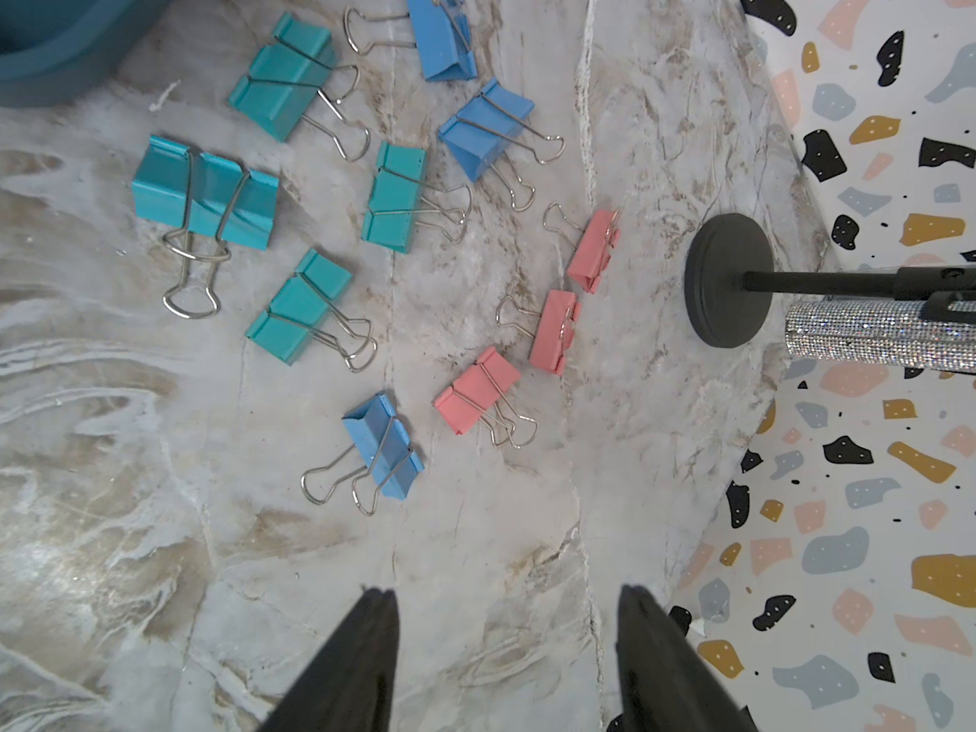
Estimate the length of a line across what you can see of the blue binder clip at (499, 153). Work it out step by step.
Actual size: about 4.9 cm
Edges: (471, 180), (529, 125)
Size in the image = sqrt((529 - 471)^2 + (180 - 125)^2) = 80 px
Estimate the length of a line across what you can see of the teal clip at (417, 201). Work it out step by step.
Actual size: about 5.9 cm
Edges: (372, 192), (468, 212)
Size in the image = sqrt((468 - 372)^2 + (212 - 192)^2) = 98 px
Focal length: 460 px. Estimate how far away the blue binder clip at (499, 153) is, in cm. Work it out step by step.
Depth = focal length * actual size / size in the image = 460 * 4.9 / 80 = 28.2 cm
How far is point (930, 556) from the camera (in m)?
0.387
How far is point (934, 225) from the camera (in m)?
0.475
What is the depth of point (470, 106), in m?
0.273
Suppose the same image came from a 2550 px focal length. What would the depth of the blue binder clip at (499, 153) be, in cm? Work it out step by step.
Depth = focal length * actual size / size in the image = 2550 * 4.9 / 80 = 156.2 cm
